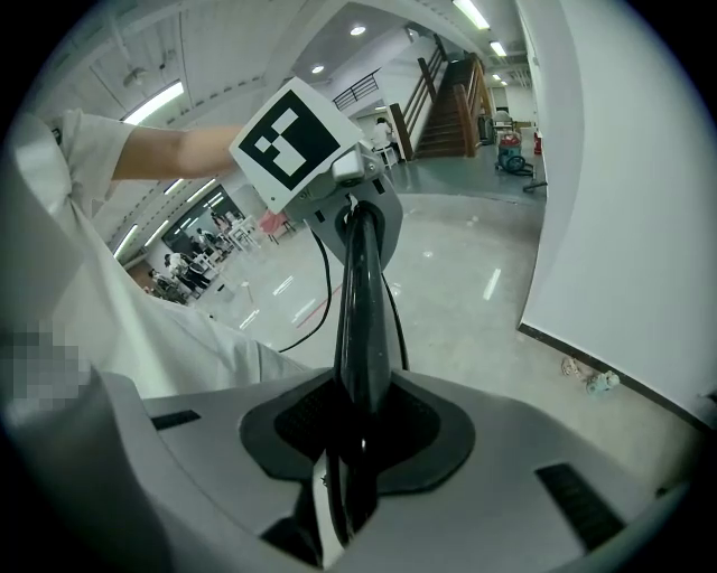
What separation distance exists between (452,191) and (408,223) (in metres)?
0.615

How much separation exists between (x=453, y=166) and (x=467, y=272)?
6.897 ft

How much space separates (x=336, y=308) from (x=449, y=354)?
0.963 m

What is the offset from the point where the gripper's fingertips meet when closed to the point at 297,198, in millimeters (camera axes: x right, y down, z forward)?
(-55, -137, 43)

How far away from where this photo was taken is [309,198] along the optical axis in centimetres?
15.0

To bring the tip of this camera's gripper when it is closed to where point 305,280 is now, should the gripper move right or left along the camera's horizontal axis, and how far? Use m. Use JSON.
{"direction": "left", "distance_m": 0.674}

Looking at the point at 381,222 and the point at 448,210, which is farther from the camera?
the point at 448,210

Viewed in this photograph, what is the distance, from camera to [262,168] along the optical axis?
11.0cm

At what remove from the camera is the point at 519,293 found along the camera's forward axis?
89.9 cm

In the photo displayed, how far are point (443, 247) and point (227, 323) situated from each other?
294.8 centimetres

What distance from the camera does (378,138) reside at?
9.611 feet

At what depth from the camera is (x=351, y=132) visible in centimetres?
10.3

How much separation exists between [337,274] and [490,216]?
1.665 m

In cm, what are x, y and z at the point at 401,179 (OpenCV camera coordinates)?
(63.7, -166.8, 241.4)

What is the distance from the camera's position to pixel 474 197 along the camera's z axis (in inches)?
53.32

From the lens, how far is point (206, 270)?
441.8 cm

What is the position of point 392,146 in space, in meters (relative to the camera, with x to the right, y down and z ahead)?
(0.693, -3.092, 3.139)

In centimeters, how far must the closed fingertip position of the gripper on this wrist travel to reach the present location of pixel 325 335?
129.6

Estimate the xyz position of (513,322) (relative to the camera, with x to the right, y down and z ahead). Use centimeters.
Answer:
(92.1, 23.5, 81.1)

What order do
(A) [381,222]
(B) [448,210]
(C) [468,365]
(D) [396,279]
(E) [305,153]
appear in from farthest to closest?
(B) [448,210] → (D) [396,279] → (C) [468,365] → (A) [381,222] → (E) [305,153]

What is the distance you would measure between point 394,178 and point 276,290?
8.418 ft

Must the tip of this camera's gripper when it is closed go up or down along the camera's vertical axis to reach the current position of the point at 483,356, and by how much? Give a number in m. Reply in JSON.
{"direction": "down", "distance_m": 0.352}

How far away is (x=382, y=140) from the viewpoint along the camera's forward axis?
2956 millimetres

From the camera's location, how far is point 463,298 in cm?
106.9

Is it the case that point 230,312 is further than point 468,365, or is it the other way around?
point 230,312

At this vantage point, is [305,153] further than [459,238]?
No

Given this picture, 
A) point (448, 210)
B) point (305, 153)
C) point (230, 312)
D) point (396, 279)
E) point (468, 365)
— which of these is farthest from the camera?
point (230, 312)
